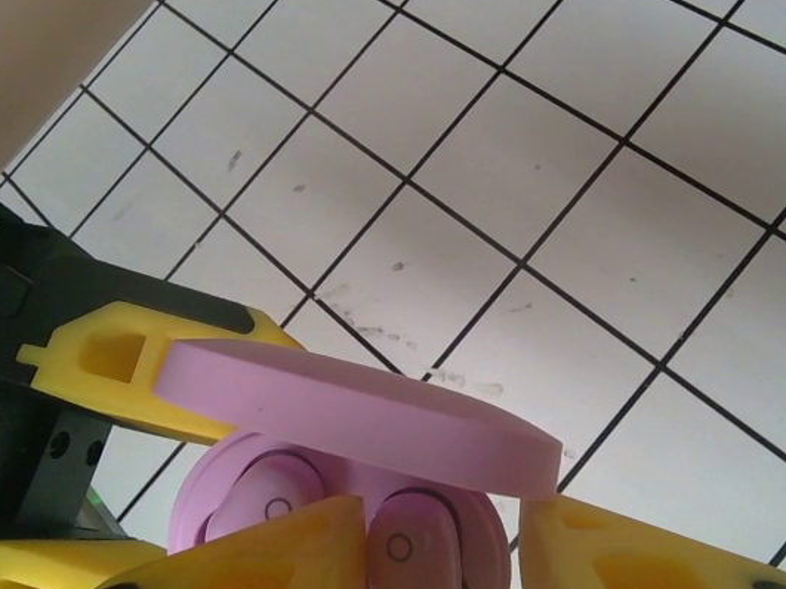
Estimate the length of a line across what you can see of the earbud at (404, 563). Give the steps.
Physical size ≈ 1.4 cm
Edges: (367, 567), (460, 559)
Apparent size = √((460 − 367)² + (567 − 559)²) = 93 px
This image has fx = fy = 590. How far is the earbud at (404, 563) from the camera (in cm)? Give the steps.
Distance from the camera = focal length × physical size ÷ apparent size = 590 × 1.4 ÷ 93 = 8.9 cm
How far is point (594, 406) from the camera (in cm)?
32.7
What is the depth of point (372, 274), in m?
0.383
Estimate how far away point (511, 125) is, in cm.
38.5
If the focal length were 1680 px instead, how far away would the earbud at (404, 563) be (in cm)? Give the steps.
Distance from the camera = focal length × physical size ÷ apparent size = 1680 × 1.4 ÷ 93 = 25.3 cm
